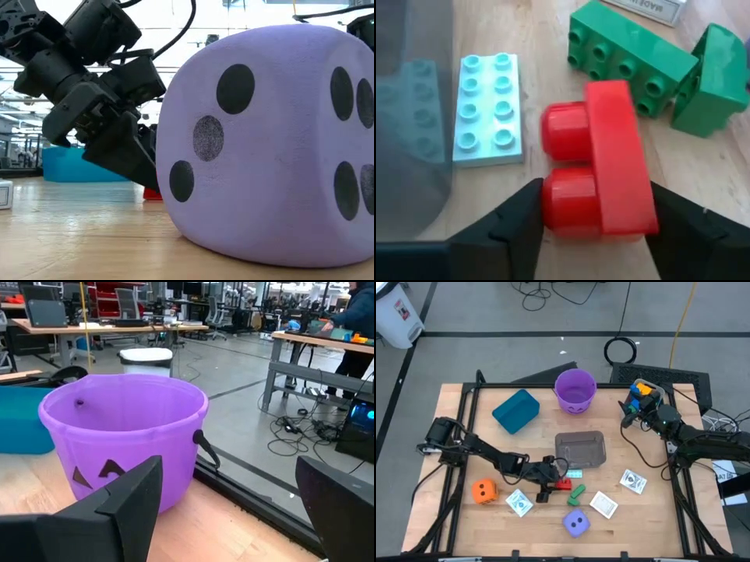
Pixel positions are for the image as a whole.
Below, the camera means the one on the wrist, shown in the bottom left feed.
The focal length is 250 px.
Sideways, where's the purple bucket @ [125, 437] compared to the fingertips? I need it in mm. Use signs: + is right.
-80
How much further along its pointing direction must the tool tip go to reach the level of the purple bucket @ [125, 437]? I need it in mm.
98
